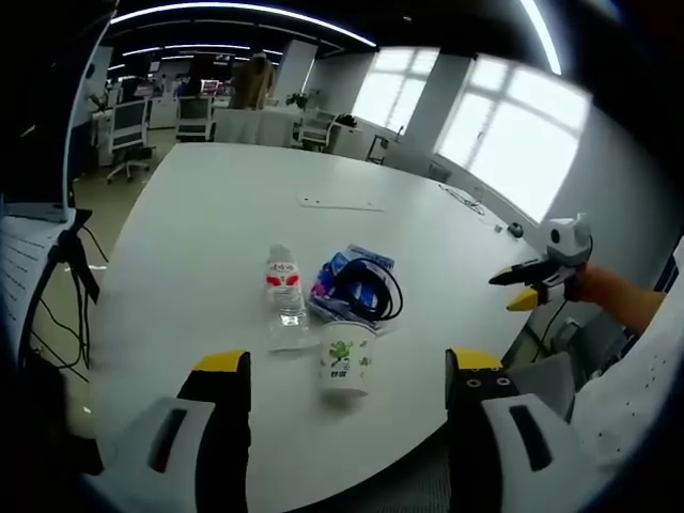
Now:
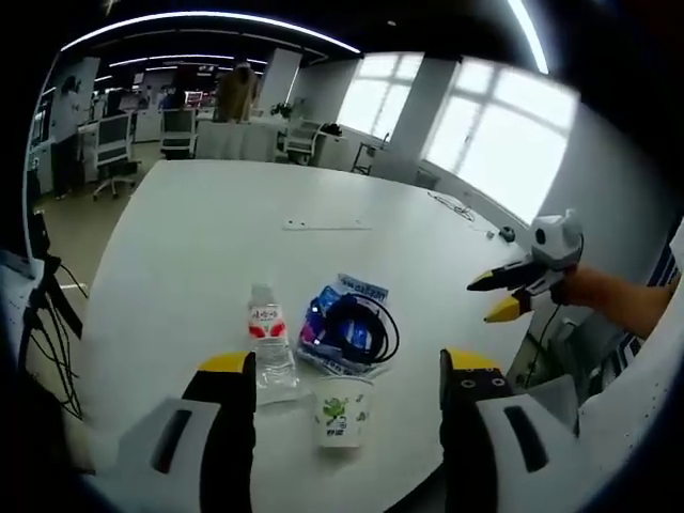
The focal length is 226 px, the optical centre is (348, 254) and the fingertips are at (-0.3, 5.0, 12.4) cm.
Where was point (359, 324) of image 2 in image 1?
[367, 287]
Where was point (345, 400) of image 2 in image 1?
[350, 343]
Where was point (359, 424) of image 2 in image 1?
[362, 368]
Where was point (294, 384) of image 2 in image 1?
[304, 330]
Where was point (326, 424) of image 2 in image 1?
[331, 366]
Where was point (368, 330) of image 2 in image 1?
[374, 293]
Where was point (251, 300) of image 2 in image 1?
[269, 258]
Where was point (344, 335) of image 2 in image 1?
[352, 293]
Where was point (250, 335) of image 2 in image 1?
[267, 284]
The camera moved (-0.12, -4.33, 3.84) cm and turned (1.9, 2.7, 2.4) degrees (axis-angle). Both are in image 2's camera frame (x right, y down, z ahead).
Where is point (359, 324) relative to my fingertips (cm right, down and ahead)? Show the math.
Same point in image 1: (367, 287)
Lens distortion: too large to triangulate
Depth by eye ≈ 34.9 cm
Right of the camera ≈ 1.9 cm
Down from the camera ≈ 11.2 cm
From the fingertips = (right, down, depth) − fingertips = (1.9, 11.2, 34.9) − (-0.3, 5.0, 12.4) = (2.2, 6.2, 22.5) cm
Between the fingers? no
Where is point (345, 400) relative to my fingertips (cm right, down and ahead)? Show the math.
Same point in image 1: (350, 343)
Lens distortion: too large to triangulate
Depth by eye ≈ 19.9 cm
Right of the camera ≈ -0.2 cm
Down from the camera ≈ 15.2 cm
From the fingertips = (right, down, depth) − fingertips = (-0.2, 15.2, 19.9) − (-0.3, 5.0, 12.4) = (0.1, 10.2, 7.5) cm
Between the fingers? no
